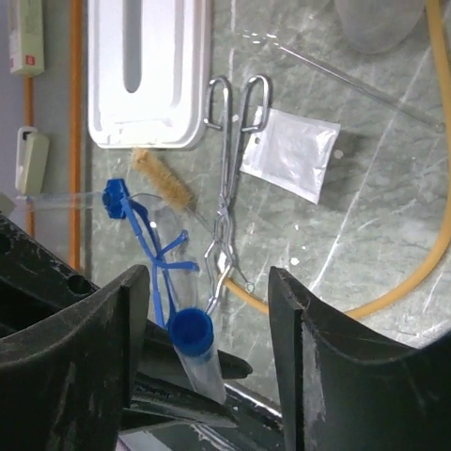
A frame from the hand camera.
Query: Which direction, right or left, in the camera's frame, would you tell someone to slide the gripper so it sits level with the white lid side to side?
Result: Left
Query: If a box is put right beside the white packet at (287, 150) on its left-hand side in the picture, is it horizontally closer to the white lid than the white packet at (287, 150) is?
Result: Yes
